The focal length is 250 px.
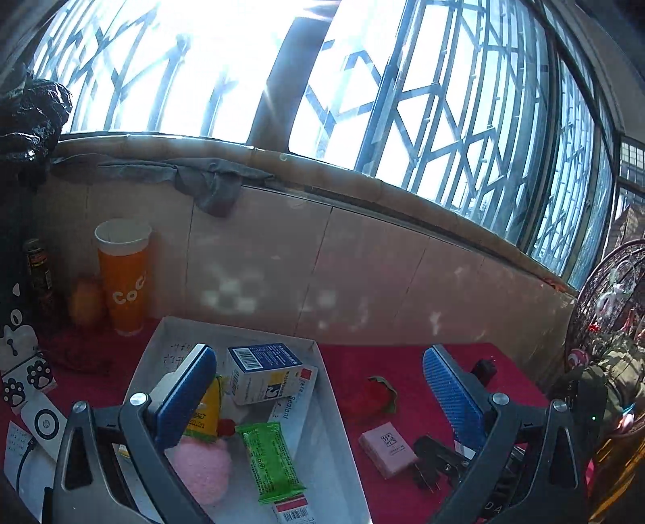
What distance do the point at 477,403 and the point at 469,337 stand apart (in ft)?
2.22

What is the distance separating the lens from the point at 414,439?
0.29 metres

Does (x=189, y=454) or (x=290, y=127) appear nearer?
(x=189, y=454)

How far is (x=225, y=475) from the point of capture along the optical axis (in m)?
0.16

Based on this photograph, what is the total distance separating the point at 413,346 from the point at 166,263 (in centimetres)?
53.1

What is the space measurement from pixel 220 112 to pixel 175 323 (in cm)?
42.0

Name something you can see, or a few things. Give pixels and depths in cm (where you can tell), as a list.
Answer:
- black plug (431, 460)
- white tray (329, 443): 26.4 cm

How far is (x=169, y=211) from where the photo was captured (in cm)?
29.7

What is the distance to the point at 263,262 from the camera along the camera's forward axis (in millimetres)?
368

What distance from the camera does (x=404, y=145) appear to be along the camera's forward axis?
22.37 inches

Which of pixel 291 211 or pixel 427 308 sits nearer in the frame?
pixel 291 211

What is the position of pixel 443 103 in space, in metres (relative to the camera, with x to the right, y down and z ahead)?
(0.353, -0.483, 0.520)

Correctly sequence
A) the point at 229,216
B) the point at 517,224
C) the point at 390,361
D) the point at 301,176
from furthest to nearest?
1. the point at 517,224
2. the point at 390,361
3. the point at 301,176
4. the point at 229,216

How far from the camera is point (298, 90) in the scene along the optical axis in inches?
14.24

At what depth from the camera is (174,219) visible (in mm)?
304

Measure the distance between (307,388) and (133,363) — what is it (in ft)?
0.83

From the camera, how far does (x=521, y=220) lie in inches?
25.09

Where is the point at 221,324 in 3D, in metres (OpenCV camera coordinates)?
(-0.166, 0.087, 0.394)
